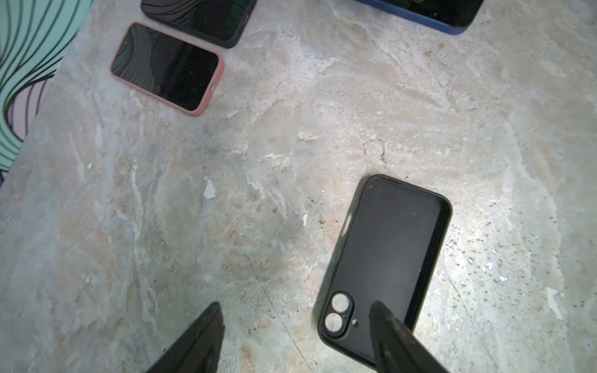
Suppose the blue-edged phone located at column 448, row 16 gets bumped rightward in the photo. Does that move it toward the centre?
No
If the centre marker had to be moved to sit on the blue-edged phone located at column 448, row 16, should the marker go left or right?
Right
